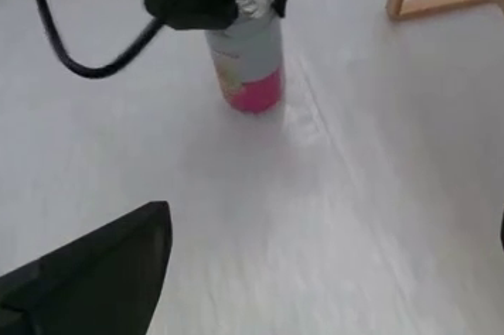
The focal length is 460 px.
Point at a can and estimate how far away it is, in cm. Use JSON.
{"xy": [247, 44], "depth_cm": 37.1}
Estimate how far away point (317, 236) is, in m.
0.404
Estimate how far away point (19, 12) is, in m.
0.527
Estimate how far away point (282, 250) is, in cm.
39.8
